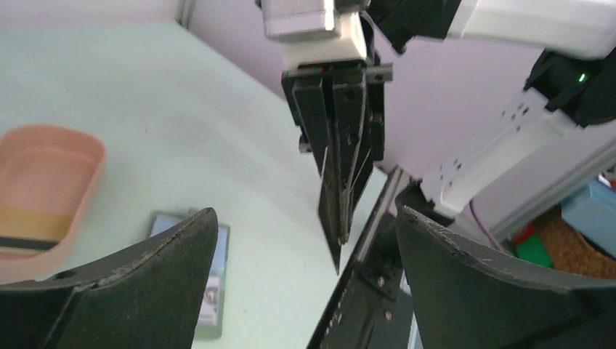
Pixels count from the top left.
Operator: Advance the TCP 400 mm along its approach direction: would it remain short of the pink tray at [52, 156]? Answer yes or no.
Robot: no
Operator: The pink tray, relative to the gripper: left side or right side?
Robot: left
